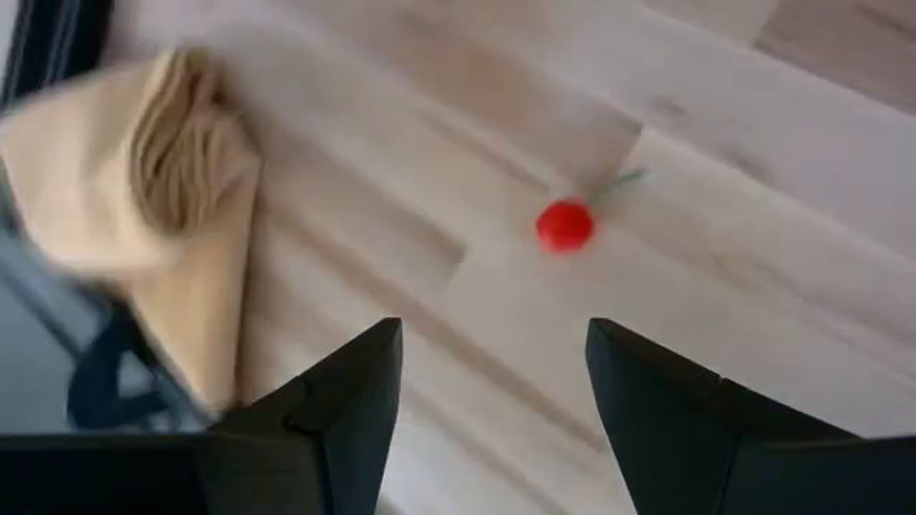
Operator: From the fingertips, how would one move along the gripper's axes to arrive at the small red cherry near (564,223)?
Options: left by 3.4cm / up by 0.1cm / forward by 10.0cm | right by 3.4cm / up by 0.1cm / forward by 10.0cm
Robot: right by 3.4cm / up by 0.1cm / forward by 10.0cm
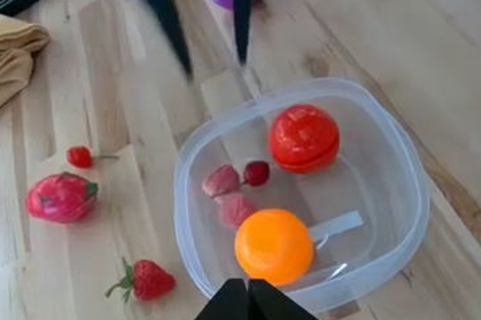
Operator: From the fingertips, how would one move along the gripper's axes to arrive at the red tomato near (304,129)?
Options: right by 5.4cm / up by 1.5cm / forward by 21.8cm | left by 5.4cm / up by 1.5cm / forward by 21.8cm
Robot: right by 5.4cm / up by 1.5cm / forward by 21.8cm
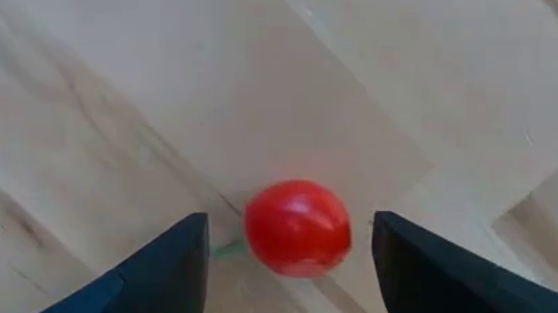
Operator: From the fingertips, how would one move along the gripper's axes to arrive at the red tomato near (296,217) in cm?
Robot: Left by 0.1cm / up by 0.7cm / back by 0.6cm
